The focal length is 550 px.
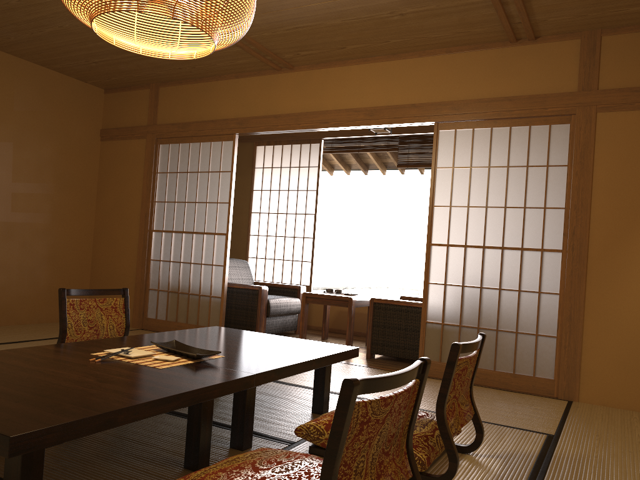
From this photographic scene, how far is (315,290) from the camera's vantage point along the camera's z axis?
340 inches

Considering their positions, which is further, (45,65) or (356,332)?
(356,332)

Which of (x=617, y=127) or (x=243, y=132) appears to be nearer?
(x=617, y=127)

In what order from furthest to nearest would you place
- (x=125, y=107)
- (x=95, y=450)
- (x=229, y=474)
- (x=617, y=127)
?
(x=125, y=107), (x=617, y=127), (x=95, y=450), (x=229, y=474)

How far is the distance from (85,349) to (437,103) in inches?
120

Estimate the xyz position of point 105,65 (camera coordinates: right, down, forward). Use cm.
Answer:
(-201, -174, 519)

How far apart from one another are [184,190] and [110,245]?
3367 millimetres

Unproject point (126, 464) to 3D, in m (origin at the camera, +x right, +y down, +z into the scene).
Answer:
(-0.73, 0.80, 2.08)

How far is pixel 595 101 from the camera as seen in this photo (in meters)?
3.71

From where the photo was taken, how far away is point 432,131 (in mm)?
5973

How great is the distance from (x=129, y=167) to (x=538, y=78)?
400cm

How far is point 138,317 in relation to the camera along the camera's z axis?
5599 millimetres

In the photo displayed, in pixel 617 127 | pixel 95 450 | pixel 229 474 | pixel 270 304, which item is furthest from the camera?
pixel 270 304

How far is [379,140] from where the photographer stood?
20.8 feet

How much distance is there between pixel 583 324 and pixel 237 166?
479 centimetres

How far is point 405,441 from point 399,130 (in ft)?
16.1

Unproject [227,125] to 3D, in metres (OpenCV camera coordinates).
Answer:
(-0.86, -1.17, 5.17)

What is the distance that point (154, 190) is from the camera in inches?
221

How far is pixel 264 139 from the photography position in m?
7.01

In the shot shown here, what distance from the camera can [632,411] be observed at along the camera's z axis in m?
3.53

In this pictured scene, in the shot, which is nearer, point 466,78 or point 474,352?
point 474,352

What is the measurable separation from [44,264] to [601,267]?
4943 mm

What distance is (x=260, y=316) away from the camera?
17.5 ft
